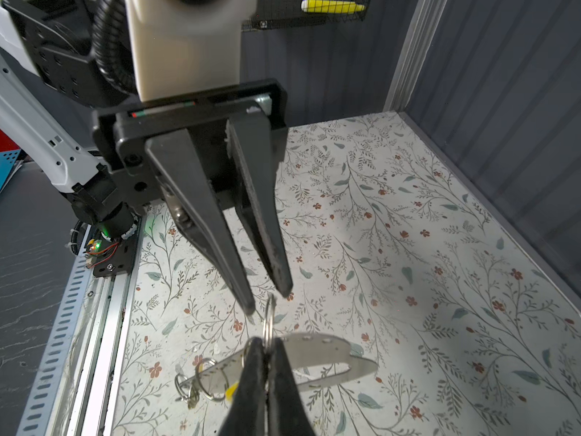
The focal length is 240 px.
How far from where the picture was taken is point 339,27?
0.607m

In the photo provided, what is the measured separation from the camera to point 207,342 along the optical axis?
378mm

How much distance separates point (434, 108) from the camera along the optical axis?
2.262ft

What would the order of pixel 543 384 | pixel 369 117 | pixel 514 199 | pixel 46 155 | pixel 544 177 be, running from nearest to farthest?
pixel 46 155 → pixel 543 384 → pixel 544 177 → pixel 514 199 → pixel 369 117

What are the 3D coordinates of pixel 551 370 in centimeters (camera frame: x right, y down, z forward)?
(35.7, 19.7, 38.0)

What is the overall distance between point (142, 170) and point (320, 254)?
1.284 ft

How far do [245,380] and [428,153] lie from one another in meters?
0.704

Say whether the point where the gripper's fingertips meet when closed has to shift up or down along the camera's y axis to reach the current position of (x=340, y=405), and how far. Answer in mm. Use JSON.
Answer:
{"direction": "down", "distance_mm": 188}

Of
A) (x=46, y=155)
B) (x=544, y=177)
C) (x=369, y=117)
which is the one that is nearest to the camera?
(x=46, y=155)

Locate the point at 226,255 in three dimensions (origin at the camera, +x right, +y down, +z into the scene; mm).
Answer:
(-27, 14, 98)

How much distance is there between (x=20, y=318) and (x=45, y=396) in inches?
5.89

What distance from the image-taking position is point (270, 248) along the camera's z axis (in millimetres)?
106

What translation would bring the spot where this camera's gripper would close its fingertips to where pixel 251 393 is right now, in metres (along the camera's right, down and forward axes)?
(-0.001, -0.004, -0.029)

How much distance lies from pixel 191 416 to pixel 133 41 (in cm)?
40.1

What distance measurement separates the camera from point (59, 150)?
0.329 meters

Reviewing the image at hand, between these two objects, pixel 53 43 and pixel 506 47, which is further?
pixel 506 47

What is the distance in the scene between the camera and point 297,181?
586 millimetres

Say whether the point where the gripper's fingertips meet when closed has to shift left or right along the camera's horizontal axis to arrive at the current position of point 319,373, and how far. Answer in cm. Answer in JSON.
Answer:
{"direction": "right", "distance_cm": 5.0}

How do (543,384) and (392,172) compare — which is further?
(392,172)

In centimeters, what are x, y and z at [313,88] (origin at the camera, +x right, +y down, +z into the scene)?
(6.1, -34.8, 70.4)

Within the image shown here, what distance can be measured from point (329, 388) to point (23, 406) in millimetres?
433

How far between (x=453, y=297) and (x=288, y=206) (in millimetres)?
330

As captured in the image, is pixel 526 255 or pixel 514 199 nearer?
pixel 526 255

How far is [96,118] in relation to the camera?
106 millimetres

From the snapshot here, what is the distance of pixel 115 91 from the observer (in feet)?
0.579

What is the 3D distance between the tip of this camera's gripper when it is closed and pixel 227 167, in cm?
9.5

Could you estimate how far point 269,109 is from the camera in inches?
5.63
